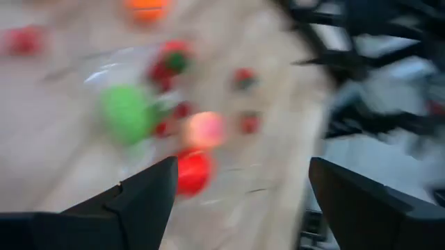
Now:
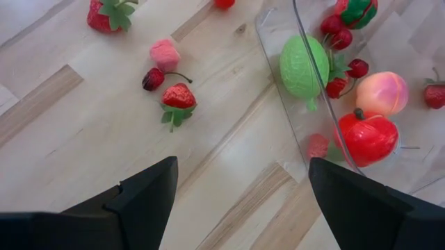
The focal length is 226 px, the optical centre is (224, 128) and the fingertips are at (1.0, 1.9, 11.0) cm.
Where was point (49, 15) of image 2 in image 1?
out of view
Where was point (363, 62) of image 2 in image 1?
[187, 104]
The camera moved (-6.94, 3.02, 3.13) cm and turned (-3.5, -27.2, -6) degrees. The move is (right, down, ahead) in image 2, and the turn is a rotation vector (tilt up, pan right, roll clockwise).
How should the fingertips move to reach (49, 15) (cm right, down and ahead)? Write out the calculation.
In image 1: out of view, so can't triangulate
Depth by eye ≈ 22.1 cm
Right of the camera ≈ -17.4 cm
Down from the camera ≈ -11.2 cm
From the fingertips = (right, down, depth) - fingertips = (-17.4, -11.2, 22.1) - (1.0, 1.9, 11.0) = (-18.4, -13.1, 11.1) cm
Is that point where the fingertips would close? no
